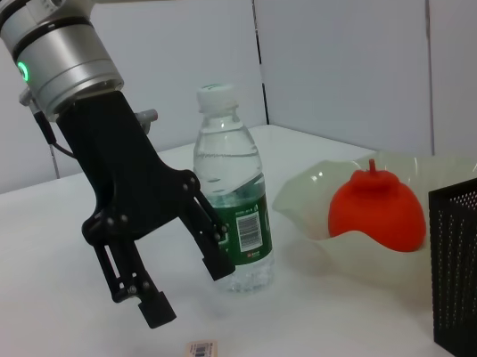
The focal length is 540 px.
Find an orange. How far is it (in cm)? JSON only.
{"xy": [376, 210], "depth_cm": 48.1}
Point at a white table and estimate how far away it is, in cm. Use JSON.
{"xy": [12, 286], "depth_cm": 53.8}
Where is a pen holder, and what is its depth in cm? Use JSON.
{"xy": [467, 263], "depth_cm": 32.2}
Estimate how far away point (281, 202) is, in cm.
51.2
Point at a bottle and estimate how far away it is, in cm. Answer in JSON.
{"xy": [230, 197], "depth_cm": 43.9}
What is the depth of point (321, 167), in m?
0.582
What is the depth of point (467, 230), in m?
0.316
